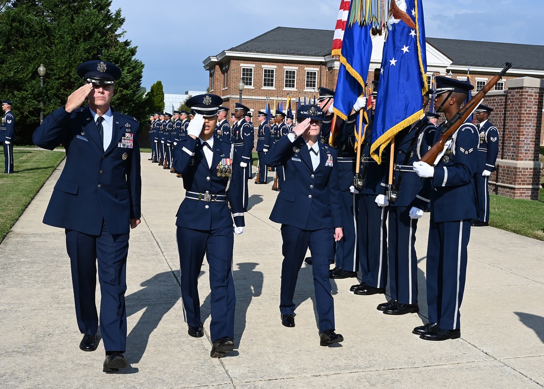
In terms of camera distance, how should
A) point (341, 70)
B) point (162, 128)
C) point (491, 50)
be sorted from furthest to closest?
point (491, 50) → point (162, 128) → point (341, 70)

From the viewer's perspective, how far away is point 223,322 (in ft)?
15.1

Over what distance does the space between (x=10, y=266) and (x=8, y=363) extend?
3235 mm

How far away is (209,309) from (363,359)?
1.79 metres

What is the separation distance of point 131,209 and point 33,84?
36035mm

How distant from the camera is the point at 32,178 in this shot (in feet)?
55.9

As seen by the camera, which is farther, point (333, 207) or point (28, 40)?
point (28, 40)

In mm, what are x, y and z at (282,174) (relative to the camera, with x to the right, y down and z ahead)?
(107, -206, 5992)

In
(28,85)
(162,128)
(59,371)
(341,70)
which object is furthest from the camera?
(28,85)

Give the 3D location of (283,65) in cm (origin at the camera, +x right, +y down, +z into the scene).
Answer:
(94, -1034, 4738)

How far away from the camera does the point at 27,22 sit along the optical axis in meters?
39.5

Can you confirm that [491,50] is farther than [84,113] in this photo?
Yes

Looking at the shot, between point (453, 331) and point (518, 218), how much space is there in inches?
302

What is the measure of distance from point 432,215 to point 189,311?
2292 millimetres

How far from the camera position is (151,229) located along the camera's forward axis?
1028cm

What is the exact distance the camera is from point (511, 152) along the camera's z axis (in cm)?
1614

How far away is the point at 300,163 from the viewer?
5281 mm

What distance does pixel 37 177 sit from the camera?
57.7ft

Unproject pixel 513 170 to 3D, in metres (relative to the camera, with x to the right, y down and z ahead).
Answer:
(6.48, -0.65, 15.90)

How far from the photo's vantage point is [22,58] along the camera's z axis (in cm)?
3803

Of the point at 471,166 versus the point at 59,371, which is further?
the point at 471,166

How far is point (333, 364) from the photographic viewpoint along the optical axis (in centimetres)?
447

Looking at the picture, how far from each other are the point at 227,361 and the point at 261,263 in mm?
3380
